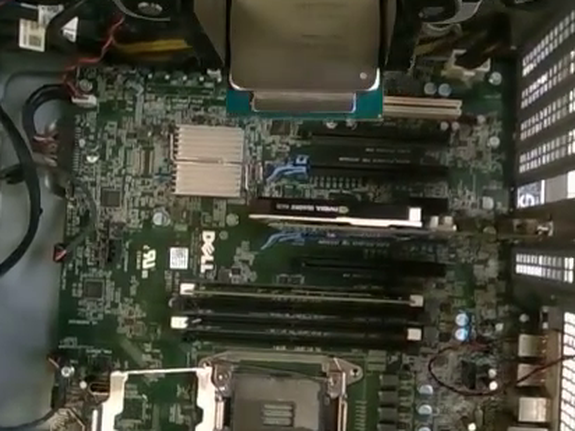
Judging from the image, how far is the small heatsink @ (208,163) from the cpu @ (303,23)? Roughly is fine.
21 centimetres
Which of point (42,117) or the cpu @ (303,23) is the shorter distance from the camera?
The cpu @ (303,23)
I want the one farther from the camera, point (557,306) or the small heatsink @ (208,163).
The small heatsink @ (208,163)
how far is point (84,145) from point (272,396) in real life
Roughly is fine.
20 centimetres
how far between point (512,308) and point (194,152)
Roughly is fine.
23 centimetres
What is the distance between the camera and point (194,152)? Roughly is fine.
36 centimetres
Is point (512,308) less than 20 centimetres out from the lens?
No
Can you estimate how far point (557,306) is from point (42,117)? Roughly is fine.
34 centimetres
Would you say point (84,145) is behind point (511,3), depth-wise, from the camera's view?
Yes
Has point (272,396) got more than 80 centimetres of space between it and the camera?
No
